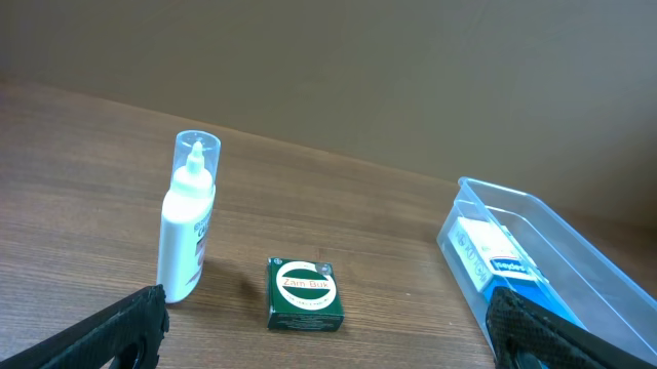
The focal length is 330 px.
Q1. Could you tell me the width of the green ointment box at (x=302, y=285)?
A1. 0.062 m

